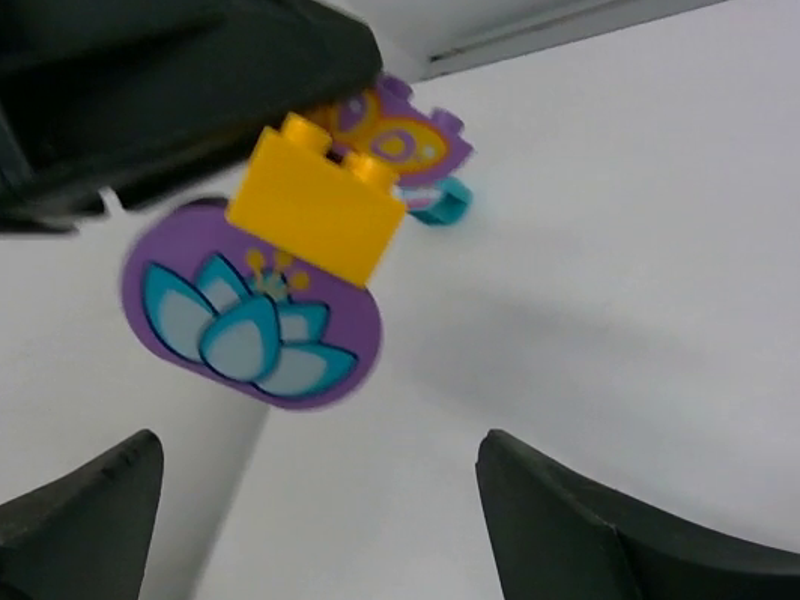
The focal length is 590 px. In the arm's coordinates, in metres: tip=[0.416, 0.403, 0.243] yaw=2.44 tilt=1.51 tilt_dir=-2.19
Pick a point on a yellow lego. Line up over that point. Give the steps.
Yellow lego: at (331, 214)
Spot straight below the gripper: (745, 589)
Error right in the image ≈ 0.047 m (measured in the arm's xy plane; from this camera angle, the point appears left of the landing spot)
Error up in the image ≈ 0.022 m
Image right, in the arm's axes = (cos(yaw), sin(yaw)) = (cos(2.44), sin(2.44)) = (-0.764, 0.645)
Image up, in the arm's axes = (-sin(yaw), cos(yaw)) = (-0.645, -0.764)
Move = error right * image right + error up * image up = 0.047 * (-0.764, 0.645) + 0.022 * (-0.645, -0.764) = (-0.050, 0.014) m
Goal = tip + move = (0.416, 0.403) + (-0.050, 0.014) = (0.366, 0.417) m
Distance to move = sqrt((-0.050)^2 + 0.014^2) = 0.052 m
Lined up before moving (within 0.02 m)? 0.052 >= 0.02, so no
